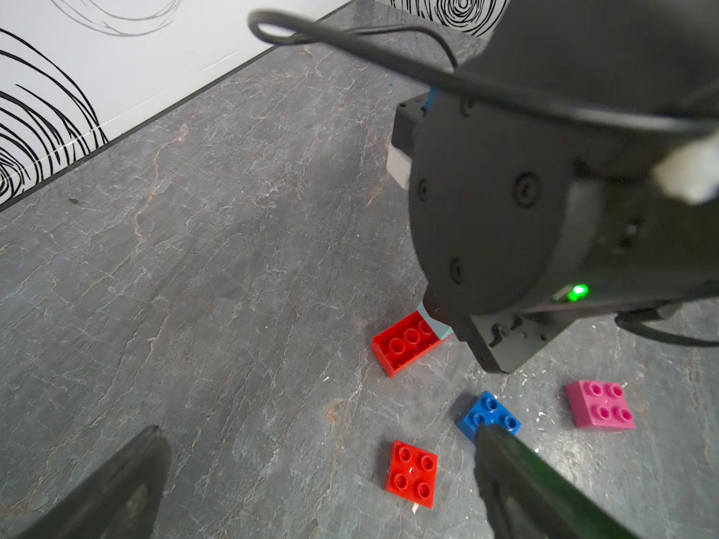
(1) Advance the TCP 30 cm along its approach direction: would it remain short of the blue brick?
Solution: No
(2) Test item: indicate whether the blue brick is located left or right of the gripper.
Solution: Right
